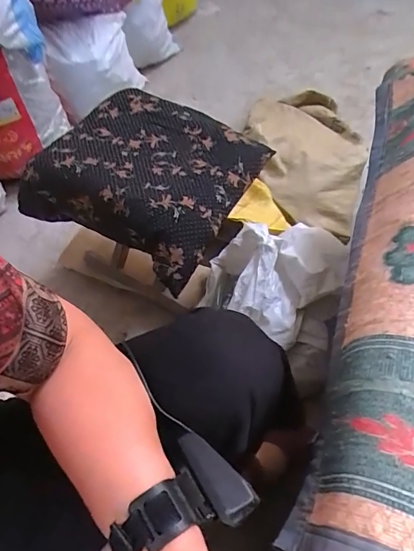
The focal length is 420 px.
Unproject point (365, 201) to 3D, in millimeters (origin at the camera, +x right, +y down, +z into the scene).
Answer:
(211, -99, 560)

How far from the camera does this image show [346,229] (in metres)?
1.05

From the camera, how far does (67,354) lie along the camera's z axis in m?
0.34

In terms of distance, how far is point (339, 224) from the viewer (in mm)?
1049

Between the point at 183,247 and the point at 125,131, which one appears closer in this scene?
the point at 183,247

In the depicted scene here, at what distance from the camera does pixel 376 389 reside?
1.154ft

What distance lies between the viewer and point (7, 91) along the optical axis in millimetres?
964

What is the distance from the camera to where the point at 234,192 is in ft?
2.37

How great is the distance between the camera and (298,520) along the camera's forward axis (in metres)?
0.35

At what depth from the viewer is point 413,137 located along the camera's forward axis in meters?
0.55

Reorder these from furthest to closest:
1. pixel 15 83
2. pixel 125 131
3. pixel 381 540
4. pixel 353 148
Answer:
pixel 353 148 → pixel 15 83 → pixel 125 131 → pixel 381 540

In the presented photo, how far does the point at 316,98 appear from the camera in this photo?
1.24 metres

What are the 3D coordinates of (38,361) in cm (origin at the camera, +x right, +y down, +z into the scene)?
(-12.9, 6.6, 32.2)

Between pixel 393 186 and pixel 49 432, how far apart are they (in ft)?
1.52

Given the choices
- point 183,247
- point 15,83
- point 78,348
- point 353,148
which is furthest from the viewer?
point 353,148

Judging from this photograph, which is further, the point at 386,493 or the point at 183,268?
the point at 183,268

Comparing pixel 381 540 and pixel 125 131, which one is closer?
pixel 381 540

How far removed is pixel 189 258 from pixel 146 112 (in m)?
0.33

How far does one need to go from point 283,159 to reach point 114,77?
506mm

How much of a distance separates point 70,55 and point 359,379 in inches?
43.13

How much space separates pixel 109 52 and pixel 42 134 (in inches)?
10.85

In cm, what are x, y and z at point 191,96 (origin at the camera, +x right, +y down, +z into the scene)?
(-5.1, -57.2, 134.7)

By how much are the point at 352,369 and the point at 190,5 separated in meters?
1.37
